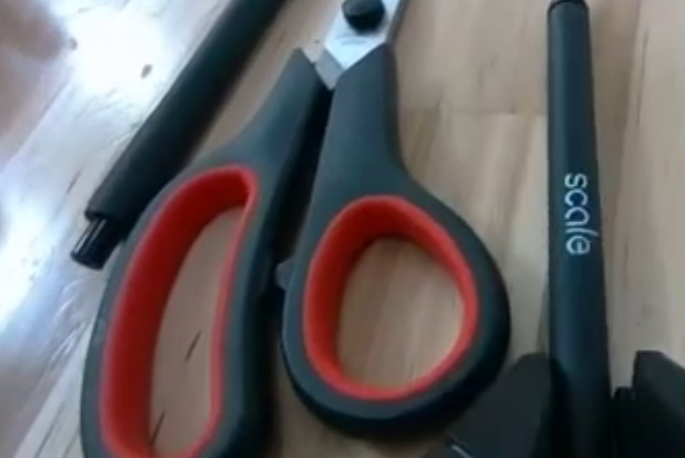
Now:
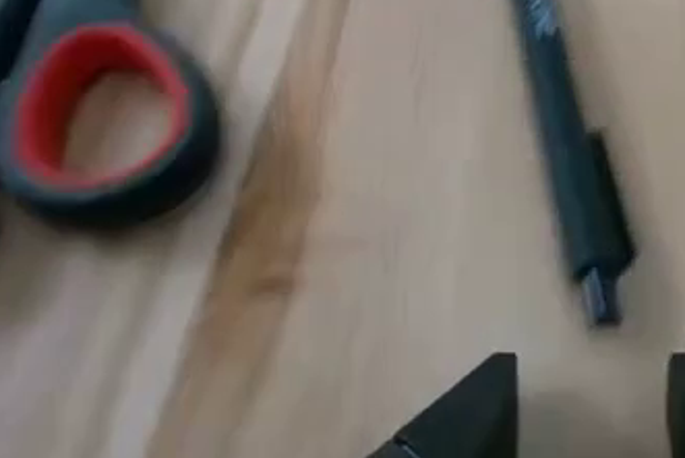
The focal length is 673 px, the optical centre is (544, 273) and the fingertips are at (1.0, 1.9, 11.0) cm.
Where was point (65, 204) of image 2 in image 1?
[356, 416]
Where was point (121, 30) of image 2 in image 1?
[397, 201]
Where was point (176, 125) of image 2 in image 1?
[468, 321]
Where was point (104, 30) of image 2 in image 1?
[380, 202]
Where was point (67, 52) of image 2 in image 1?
[344, 228]
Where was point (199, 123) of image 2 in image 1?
[493, 320]
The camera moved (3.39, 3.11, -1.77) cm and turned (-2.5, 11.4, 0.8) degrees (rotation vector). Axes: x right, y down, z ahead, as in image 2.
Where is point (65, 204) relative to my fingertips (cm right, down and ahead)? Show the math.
In image 1: (356, 416)
Lens distortion: small
With the camera's turn undone = (356, 416) rotated by (2.5, -11.4, -0.8) degrees = (205, 399)
Shift in y = 399 - 204 = 195 px
Pixels from centre = 399 - 273 = 126 px
Depth = (focal length * move down - pixels from centre * move ahead) / shift = (673 * 3.11 - 126 * (-1.77)) / 195 = (2093.03 - (-223.02)) / 195 = 2316.05 / 195 = 11.9 cm
Right of the camera = (x - centre x) * depth / focal length = (65 - 544) * 11.9 / 673 = -8.5 cm
Down from the camera = (y - centre y) * depth / focal length = (204 - 273) * 11.9 / 673 = -1.2 cm
From the fingertips = (right, down, depth) - fingertips = (-8.5, -1.2, 11.9) - (1.0, 1.9, 11.0) = (-9.5, -3.1, 0.9) cm
Would the fingertips close on that exact spot? no
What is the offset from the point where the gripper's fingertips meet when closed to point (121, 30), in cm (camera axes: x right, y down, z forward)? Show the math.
In image 1: (397, 201)
Lens distortion: small
With the camera's turn undone = (397, 201) rotated by (2.5, -11.4, -0.8) degrees = (246, 168)
Shift in y = 168 - 30 = 138 px
Pixels from centre = 168 - 273 = -105 px
Depth = (focal length * move down - pixels from centre * move ahead) / shift = (673 * 3.11 - (-105) * (-1.77)) / 138 = (2093.03 - 185.85) / 138 = 1907.18 / 138 = 13.8 cm
Right of the camera: about -8.8 cm
Down from the camera: about -5.1 cm
From the fingertips = (right, down, depth) - fingertips = (-8.8, -5.1, 13.8) - (1.0, 1.9, 11.0) = (-9.8, -7.0, 2.8) cm
Would the fingertips close on that exact spot? no
